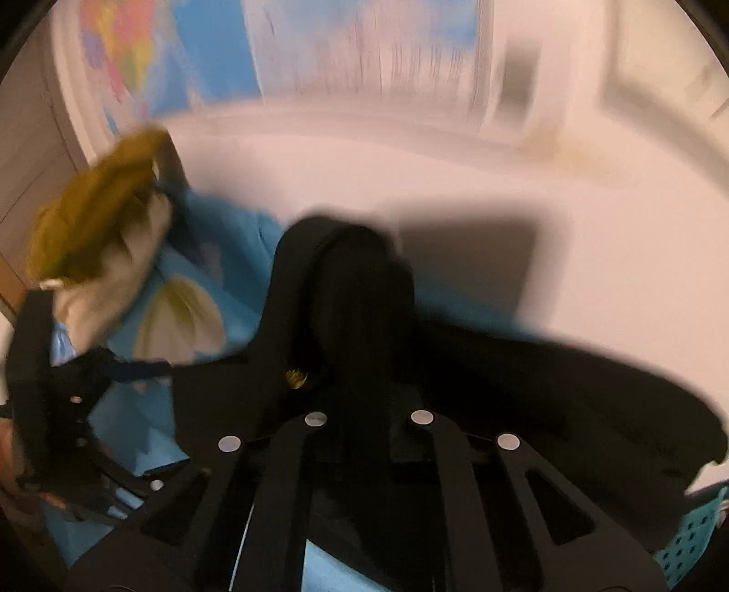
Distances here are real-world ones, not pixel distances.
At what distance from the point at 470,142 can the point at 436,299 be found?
0.122 metres

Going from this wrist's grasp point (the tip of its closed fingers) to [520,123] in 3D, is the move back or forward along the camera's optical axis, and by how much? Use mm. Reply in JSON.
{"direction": "back", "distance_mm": 28}

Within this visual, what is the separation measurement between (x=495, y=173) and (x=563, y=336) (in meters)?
0.132

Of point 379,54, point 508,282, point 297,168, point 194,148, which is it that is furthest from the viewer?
point 194,148

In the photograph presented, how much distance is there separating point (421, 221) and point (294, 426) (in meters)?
0.150

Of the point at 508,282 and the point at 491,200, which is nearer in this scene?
the point at 491,200

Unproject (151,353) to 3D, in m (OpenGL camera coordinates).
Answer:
(-0.229, -0.065, -0.233)

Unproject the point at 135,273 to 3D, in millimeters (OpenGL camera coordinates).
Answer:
(-268, 23, -245)

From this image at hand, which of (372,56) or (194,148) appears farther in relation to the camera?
(194,148)

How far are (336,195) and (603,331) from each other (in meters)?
0.226

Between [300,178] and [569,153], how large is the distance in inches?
7.72

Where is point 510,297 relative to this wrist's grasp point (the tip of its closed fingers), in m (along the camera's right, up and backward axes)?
(0.102, 0.033, -0.053)

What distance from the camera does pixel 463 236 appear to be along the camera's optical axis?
17.2cm

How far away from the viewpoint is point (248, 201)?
285 millimetres

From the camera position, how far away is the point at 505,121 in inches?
4.11

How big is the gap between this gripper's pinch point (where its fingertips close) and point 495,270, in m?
0.110

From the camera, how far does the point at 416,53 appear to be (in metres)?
0.100

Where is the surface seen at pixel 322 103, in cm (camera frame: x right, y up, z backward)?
(-2.8, 12.2, -15.1)

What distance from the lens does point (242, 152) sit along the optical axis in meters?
0.230

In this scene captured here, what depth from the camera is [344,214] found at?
22.1cm

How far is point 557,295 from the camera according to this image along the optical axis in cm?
15.5

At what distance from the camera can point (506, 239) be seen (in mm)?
154

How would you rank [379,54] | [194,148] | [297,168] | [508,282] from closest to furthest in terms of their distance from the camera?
[379,54]
[508,282]
[297,168]
[194,148]

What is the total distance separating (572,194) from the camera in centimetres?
10.8

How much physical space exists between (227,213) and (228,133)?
0.109 metres

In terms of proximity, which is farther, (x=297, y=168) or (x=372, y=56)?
(x=297, y=168)

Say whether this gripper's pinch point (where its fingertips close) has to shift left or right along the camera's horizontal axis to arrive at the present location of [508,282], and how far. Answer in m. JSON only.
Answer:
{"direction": "right", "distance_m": 0.096}
